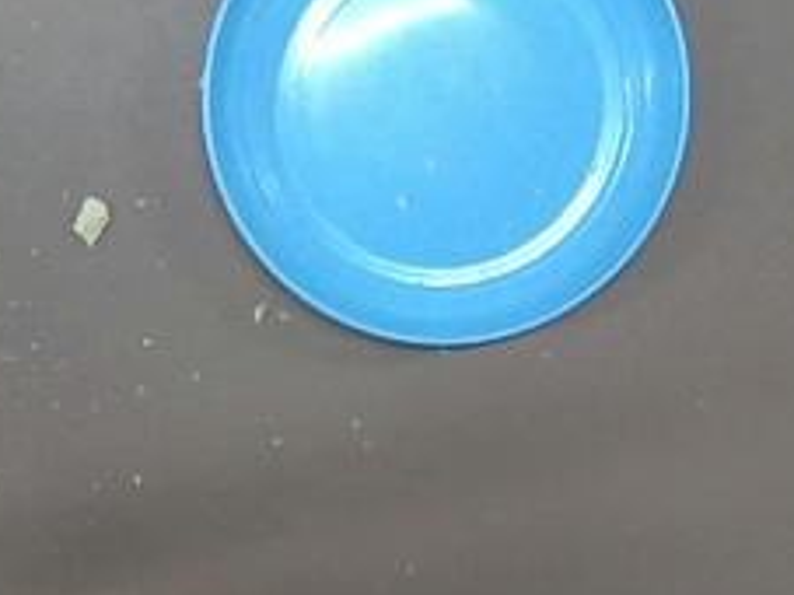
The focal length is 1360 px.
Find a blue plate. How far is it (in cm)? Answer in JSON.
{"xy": [449, 47], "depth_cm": 56.3}
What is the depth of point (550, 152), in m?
0.568
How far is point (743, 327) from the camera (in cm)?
58.6
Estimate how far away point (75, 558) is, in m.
0.594
